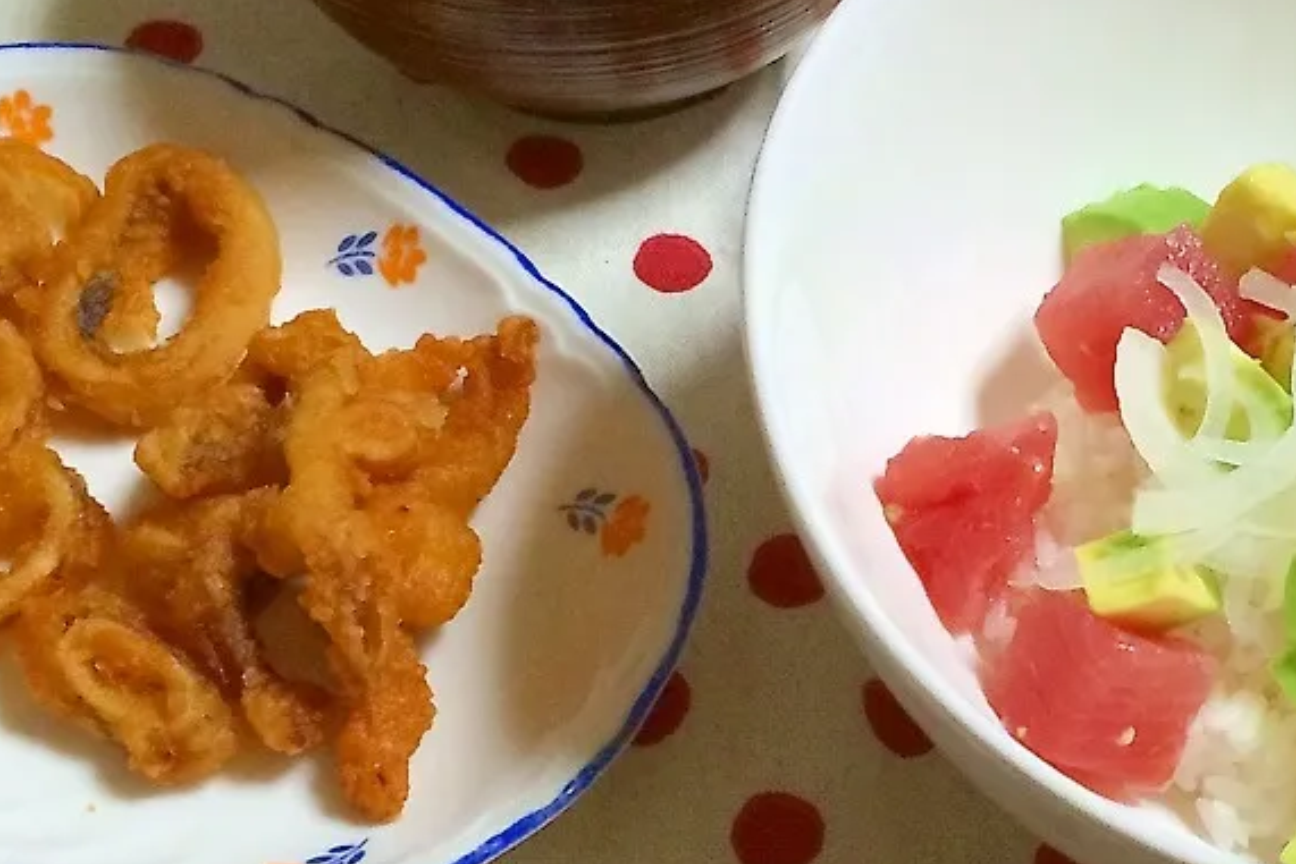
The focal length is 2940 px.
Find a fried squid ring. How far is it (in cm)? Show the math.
Pixel: (125, 270)
Opposite edges: (87, 409), (228, 164)
Size in pixels = √((228 − 87)² + (409 − 164)²) = 283 px
Real size ≈ 4.0 cm
Depth = focal length × real size / size in pixels = 2940 × 4.0 / 283 = 41.6 cm
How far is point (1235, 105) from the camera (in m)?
0.428
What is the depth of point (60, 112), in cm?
43.2
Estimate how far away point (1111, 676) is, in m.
0.354
